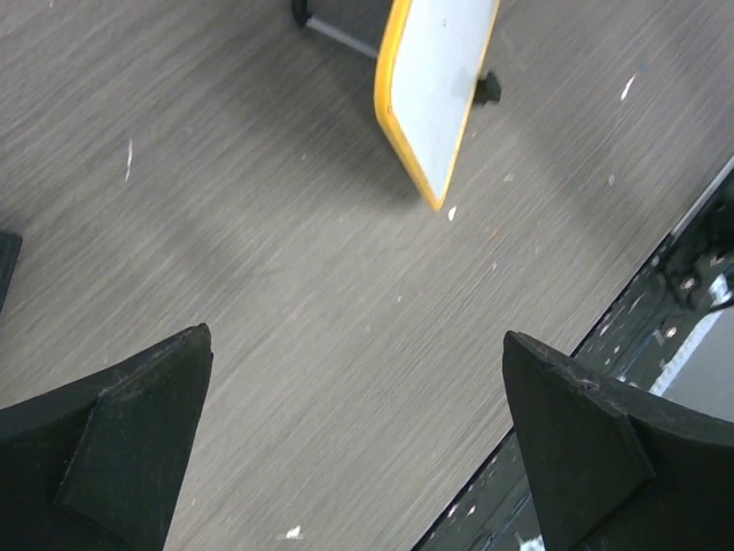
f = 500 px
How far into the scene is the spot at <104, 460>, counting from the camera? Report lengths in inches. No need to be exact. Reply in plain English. In this image, the depth of the spot at <104, 460> is roughly 3 inches.
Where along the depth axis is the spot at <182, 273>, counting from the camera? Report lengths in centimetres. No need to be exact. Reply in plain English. The distance from the camera to the spot at <182, 273> is 33 centimetres.
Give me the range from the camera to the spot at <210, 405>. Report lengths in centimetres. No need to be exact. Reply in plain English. The depth of the spot at <210, 405> is 34 centimetres.
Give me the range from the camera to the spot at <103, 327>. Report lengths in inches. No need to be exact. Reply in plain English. The z-distance from the camera to the spot at <103, 327> is 12 inches.
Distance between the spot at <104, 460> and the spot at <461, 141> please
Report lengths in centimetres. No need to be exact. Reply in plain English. From the spot at <104, 460> to the spot at <461, 141> it is 37 centimetres.
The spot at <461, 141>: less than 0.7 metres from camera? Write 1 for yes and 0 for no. 1
